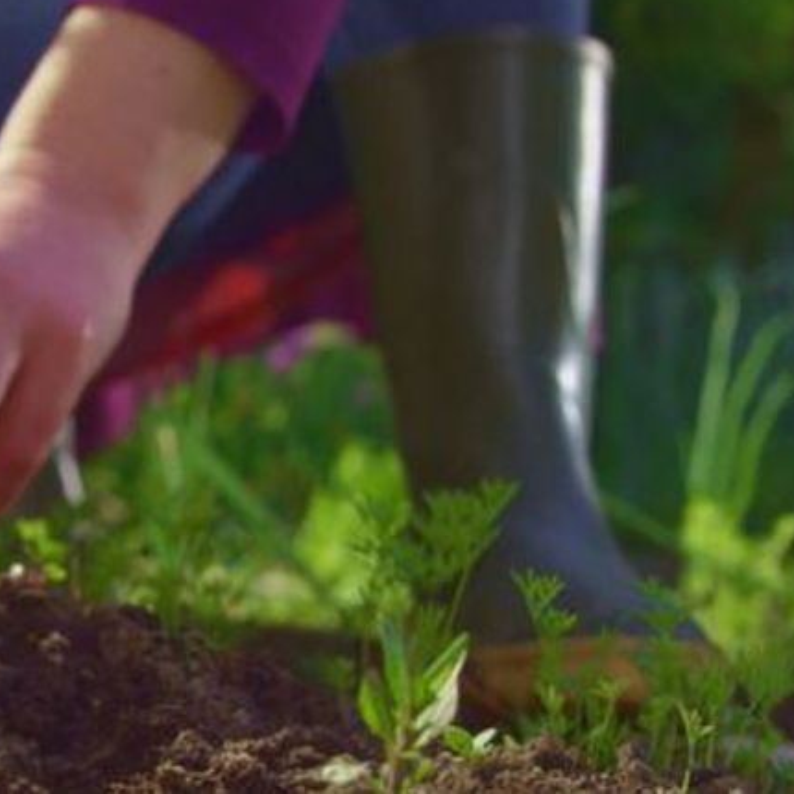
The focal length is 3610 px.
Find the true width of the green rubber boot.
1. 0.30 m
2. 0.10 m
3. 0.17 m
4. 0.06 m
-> 2. 0.10 m
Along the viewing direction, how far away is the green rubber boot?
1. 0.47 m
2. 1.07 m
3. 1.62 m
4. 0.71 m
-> 3. 1.62 m
